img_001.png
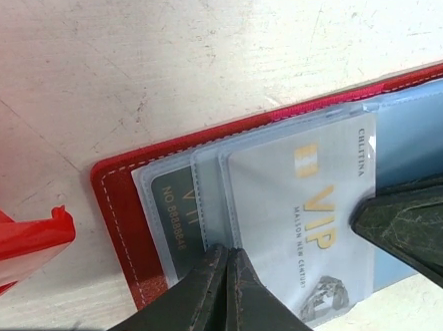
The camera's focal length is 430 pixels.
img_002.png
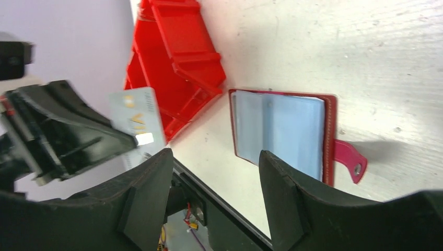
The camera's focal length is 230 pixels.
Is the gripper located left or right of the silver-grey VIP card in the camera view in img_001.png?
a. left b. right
a
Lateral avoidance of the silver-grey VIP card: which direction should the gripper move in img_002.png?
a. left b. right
b
